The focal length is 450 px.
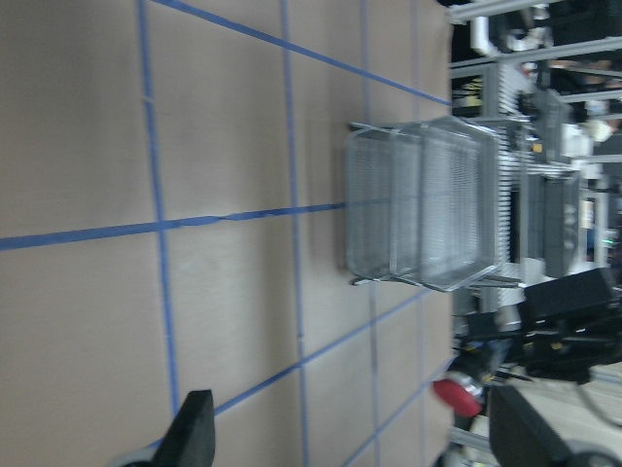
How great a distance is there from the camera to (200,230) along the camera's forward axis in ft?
1.766

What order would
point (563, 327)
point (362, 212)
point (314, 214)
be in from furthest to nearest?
1. point (362, 212)
2. point (314, 214)
3. point (563, 327)

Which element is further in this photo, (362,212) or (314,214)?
(362,212)

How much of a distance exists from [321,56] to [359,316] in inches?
18.51

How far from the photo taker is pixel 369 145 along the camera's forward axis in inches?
31.50

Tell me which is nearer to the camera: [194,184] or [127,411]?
[127,411]

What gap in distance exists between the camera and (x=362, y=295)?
872mm

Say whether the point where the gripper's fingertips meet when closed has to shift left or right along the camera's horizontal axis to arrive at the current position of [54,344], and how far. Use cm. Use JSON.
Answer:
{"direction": "left", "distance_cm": 24.6}

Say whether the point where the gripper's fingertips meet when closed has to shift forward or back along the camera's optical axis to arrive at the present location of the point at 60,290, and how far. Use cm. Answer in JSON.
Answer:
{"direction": "forward", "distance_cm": 24.9}

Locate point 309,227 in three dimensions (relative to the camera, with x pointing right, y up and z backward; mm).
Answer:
(-7, 13, -719)

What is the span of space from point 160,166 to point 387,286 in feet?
1.964

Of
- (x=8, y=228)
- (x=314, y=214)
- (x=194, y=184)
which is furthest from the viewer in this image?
(x=314, y=214)

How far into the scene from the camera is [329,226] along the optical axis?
30.18 inches

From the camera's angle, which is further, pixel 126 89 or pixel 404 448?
pixel 404 448

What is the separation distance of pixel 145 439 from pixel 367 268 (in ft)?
1.499

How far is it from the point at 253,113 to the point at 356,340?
473mm

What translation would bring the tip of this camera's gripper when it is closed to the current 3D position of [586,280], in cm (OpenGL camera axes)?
(23.1, 1.7, -24.1)

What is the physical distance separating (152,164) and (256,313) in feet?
0.826

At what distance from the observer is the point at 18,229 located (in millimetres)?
378

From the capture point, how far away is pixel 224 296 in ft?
1.887

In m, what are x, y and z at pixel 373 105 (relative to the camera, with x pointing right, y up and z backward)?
(0.116, 0.251, -0.874)

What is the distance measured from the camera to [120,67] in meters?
0.444

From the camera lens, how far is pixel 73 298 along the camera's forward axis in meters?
0.419

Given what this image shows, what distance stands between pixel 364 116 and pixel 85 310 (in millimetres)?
600

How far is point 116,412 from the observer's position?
0.460 metres

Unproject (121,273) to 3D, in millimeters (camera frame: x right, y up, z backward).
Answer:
(-195, -39, -458)

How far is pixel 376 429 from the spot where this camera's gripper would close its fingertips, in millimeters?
874
